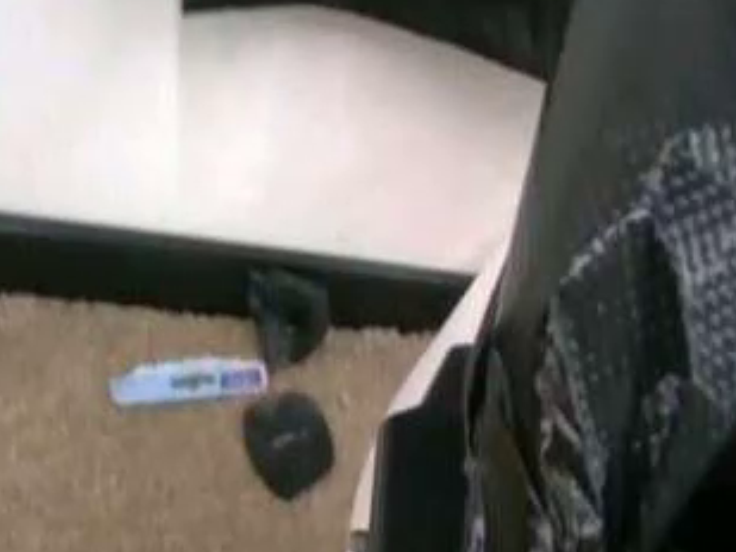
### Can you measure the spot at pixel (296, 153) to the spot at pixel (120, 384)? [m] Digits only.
0.169

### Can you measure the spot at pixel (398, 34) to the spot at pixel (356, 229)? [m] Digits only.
0.126

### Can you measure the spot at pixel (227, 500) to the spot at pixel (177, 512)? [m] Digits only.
0.034

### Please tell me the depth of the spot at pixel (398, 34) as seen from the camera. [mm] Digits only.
499

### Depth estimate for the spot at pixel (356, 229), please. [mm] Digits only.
585

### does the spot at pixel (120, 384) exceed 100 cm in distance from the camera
no

